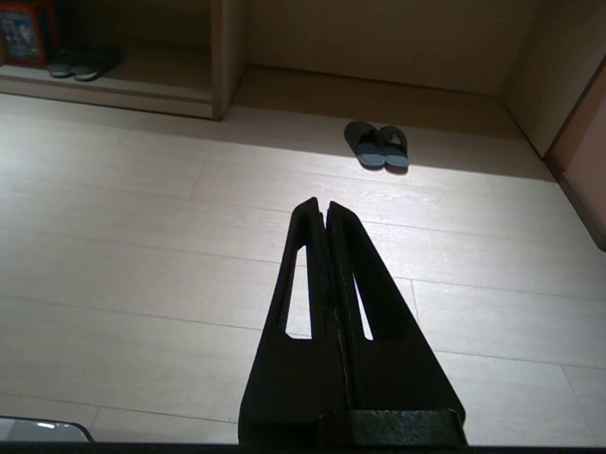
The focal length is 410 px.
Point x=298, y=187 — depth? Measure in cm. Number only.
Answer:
122
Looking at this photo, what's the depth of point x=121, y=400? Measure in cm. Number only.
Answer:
70
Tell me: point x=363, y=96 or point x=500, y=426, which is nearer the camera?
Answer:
point x=500, y=426
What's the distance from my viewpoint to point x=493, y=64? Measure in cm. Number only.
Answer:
177
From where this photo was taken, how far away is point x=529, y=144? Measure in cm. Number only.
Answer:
157
